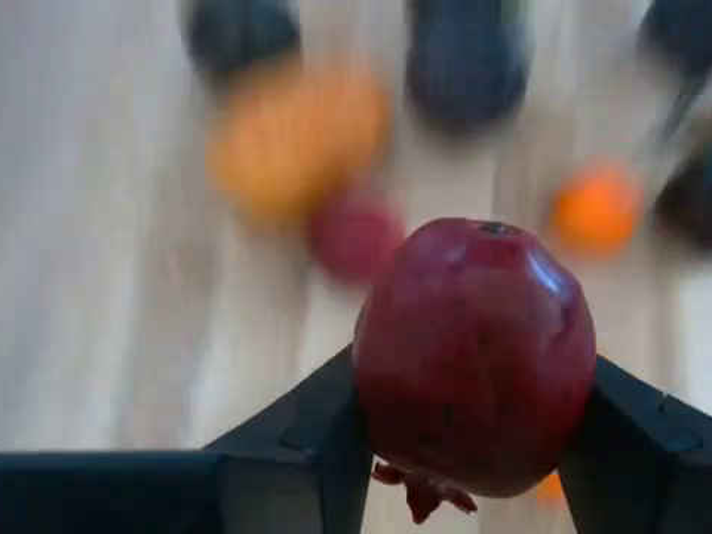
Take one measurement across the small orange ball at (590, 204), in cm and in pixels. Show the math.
Actual size ~ 4.3 cm
Opposite edges: (557, 193), (638, 220)
Size in pixels = sqrt((638 - 557)**2 + (220 - 193)**2) = 85 px
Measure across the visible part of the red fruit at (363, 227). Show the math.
Actual size ~ 4.0 cm
Opposite edges: (324, 267), (387, 204)
Size in pixels = sqrt((387 - 324)**2 + (267 - 204)**2) = 89 px
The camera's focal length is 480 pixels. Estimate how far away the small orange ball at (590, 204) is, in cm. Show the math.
Distance = focal length * actual size / size in pixels = 480 * 4.3 / 85 = 24.3 cm
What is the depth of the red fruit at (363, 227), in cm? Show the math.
Distance = focal length * actual size / size in pixels = 480 * 4.0 / 89 = 21.6 cm
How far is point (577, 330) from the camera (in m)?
0.078
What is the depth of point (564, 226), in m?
0.243
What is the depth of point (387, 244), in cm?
21.1
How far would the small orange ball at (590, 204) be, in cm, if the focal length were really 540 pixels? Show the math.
Distance = focal length * actual size / size in pixels = 540 * 4.3 / 85 = 27.3 cm
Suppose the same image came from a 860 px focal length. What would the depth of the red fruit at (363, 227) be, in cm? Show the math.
Distance = focal length * actual size / size in pixels = 860 * 4.0 / 89 = 38.7 cm
